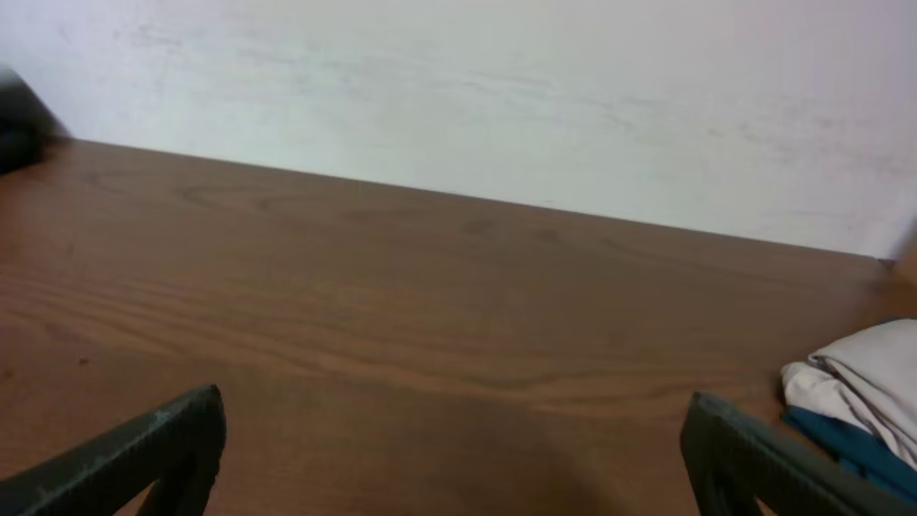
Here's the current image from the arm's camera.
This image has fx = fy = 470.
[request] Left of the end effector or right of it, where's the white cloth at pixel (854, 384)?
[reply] For the white cloth at pixel (854, 384), it's right.
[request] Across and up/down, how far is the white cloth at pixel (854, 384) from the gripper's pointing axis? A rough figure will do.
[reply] It's 11in to the right and 6in down.
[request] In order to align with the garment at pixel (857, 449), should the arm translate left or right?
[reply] For the garment at pixel (857, 449), it's right.
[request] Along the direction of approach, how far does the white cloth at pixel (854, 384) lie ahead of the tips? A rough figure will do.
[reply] About 7in along the axis.
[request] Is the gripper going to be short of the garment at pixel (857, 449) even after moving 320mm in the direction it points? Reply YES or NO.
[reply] NO.
